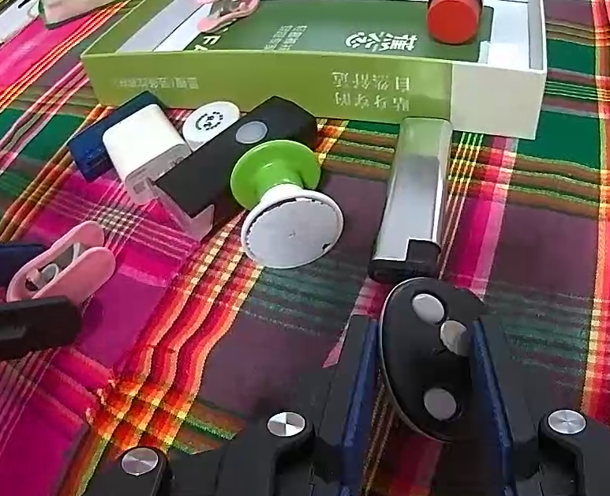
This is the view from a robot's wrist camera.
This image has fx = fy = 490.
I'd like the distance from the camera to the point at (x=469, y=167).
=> about 18.2cm
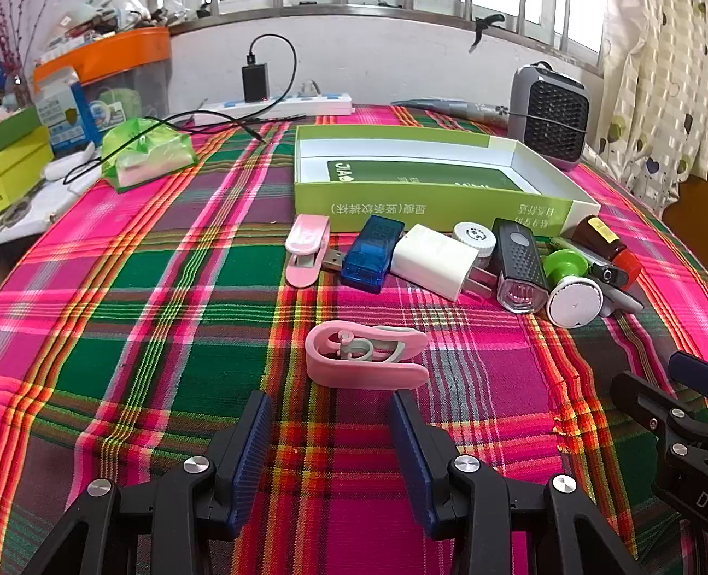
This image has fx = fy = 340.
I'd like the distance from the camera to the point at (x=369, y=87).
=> about 65.0cm
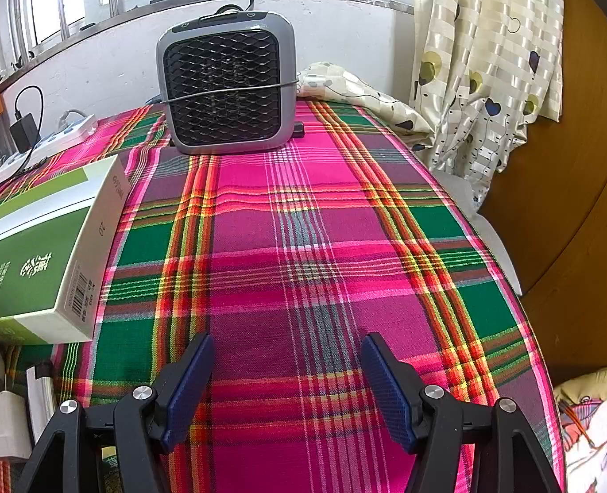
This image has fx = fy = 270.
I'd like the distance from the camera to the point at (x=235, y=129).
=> about 21.1cm
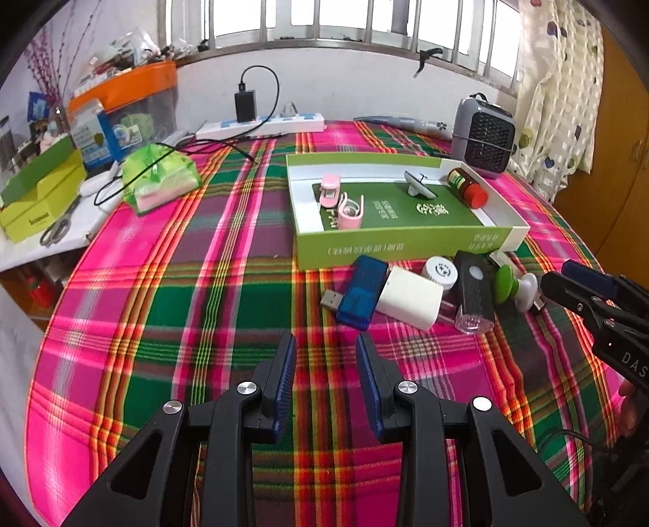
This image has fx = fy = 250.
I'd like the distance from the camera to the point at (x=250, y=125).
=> about 39.5cm
